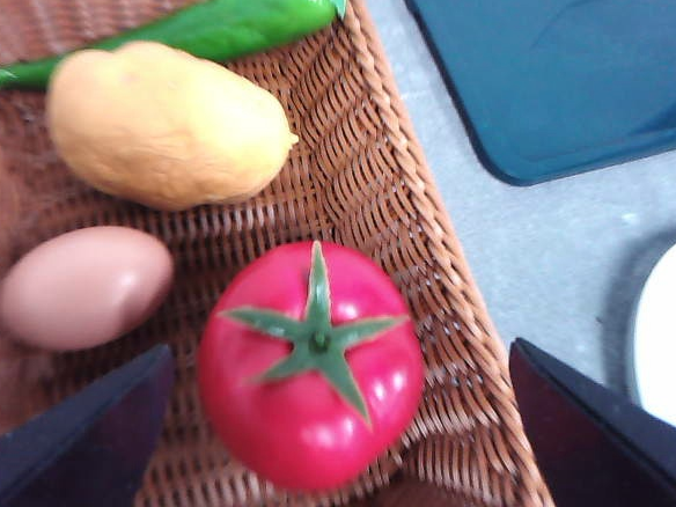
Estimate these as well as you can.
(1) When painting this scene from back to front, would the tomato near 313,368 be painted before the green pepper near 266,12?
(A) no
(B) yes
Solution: A
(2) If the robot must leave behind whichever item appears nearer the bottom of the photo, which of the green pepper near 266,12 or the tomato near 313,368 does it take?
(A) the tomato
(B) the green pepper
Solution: B
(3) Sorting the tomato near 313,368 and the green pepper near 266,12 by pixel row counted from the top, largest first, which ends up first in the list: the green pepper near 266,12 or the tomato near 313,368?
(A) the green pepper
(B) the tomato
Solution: B
